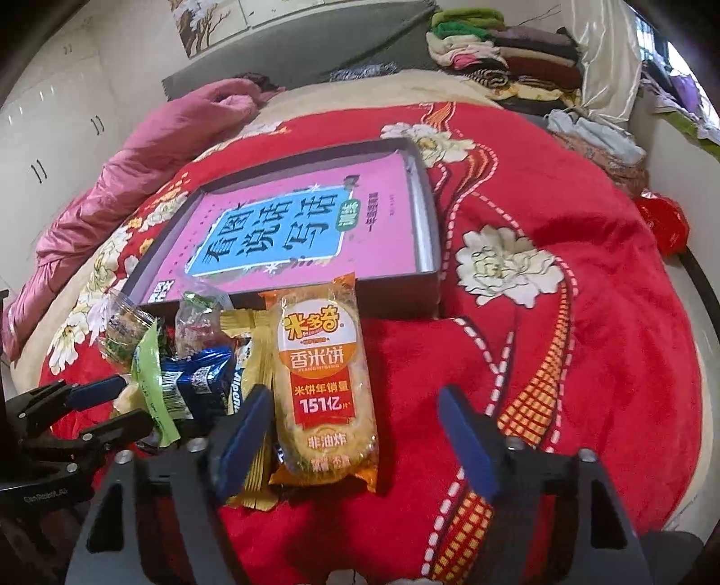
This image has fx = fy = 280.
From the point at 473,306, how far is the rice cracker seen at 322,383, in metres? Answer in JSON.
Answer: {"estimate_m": 0.112}
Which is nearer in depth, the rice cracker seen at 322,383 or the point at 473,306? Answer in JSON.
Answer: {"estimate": "rice cracker seen at 322,383"}
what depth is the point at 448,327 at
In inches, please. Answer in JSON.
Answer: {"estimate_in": 5.6}
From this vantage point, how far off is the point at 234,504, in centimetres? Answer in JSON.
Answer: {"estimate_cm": 11.9}
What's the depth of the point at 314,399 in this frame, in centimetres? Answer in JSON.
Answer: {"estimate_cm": 11.1}
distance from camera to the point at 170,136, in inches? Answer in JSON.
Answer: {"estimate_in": 21.1}
